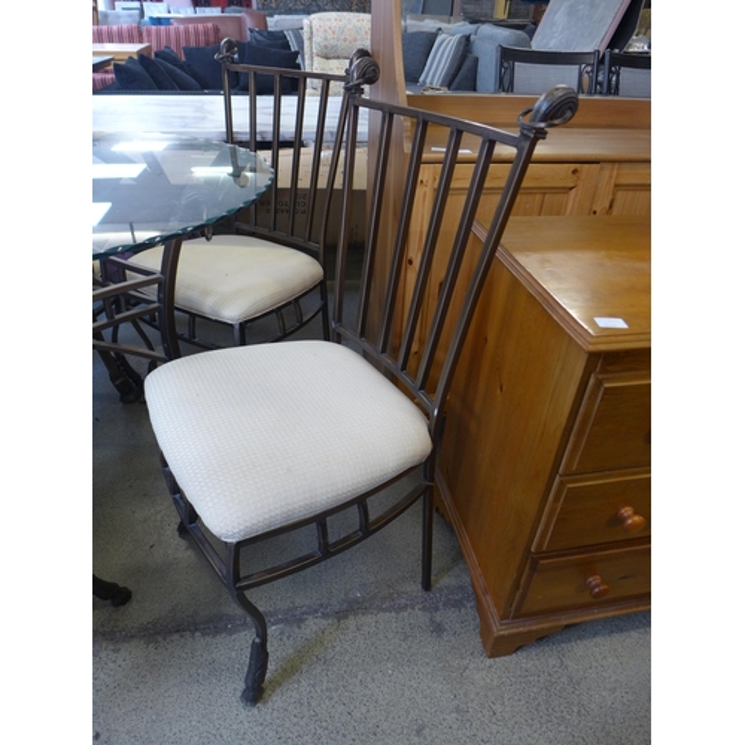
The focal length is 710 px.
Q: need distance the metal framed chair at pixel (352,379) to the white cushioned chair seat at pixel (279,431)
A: about 0.20 meters
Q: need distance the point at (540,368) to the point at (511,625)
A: about 0.52 meters
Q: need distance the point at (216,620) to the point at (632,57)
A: about 1.72 meters
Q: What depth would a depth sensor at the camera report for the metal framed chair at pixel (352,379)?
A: about 1.29 meters
